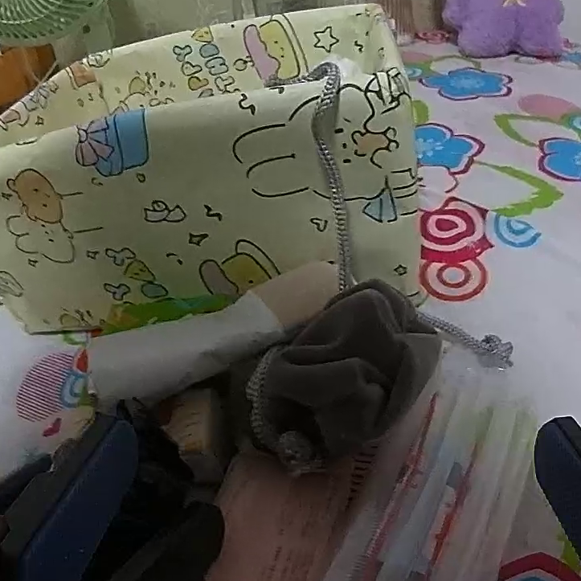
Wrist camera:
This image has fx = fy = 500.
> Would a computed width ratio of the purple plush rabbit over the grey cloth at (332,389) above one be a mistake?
no
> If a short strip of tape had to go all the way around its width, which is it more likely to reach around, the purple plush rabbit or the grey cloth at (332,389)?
the grey cloth
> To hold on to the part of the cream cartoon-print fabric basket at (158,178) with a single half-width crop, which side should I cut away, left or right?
right
